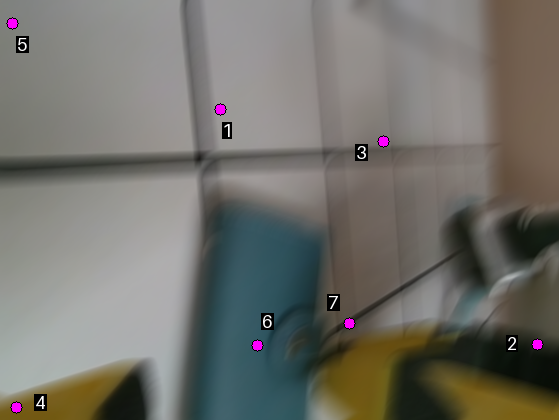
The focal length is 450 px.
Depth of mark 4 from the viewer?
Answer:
7.0 centimetres
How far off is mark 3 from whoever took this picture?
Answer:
32.0 centimetres
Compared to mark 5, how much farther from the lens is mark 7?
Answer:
14.8 centimetres
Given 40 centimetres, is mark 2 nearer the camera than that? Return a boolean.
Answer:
true
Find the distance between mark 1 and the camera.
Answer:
19.3 centimetres
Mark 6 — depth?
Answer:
18.3 centimetres
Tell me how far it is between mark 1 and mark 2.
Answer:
16.5 centimetres
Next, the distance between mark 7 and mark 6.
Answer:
10.6 centimetres
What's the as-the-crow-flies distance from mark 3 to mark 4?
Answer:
28.6 centimetres
